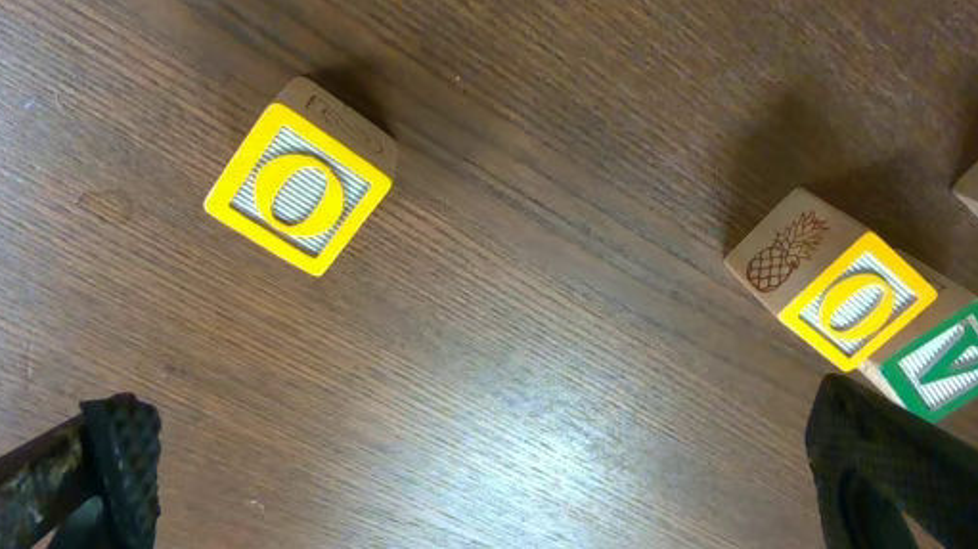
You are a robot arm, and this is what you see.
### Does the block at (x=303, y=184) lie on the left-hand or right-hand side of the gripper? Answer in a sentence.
The block at (x=303, y=184) lies to the gripper's left.

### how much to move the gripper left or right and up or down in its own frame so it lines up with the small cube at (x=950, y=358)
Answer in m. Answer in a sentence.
The alignment correction needed for the small cube at (x=950, y=358) in the tool frame is 0.128 m to the right and 0.035 m down.

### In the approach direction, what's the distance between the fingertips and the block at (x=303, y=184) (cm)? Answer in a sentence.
Along the gripper's pointing direction, the block at (x=303, y=184) lies ahead of the fingertips by 5.1 cm.

